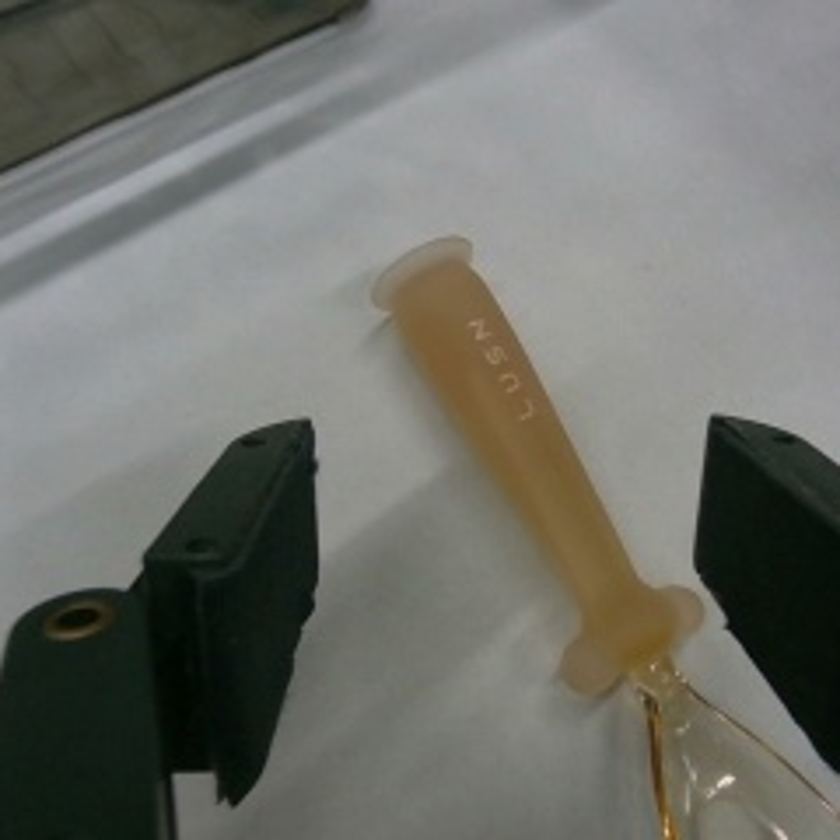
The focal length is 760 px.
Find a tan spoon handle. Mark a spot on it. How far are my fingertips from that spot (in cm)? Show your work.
Where the fingertips would meet: at (515, 471), depth ~ 11.4 cm
Tan spoon handle: at (432, 292), depth ~ 13.4 cm
Ahead = object depth - fingertip depth = 13.4 - 11.4 = 2.0 cm
Right of the fingertips ~ -1.3 cm
Down from the fingertips ~ -3.0 cm
Distance = sqrt(ahead**2 + right**2 + down**2) = sqrt(2.0**2 + (-1.3)**2 + (-3.0)**2) = 3.8 cm
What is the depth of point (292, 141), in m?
0.16
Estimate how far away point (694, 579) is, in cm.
13.6
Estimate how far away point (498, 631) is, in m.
0.13
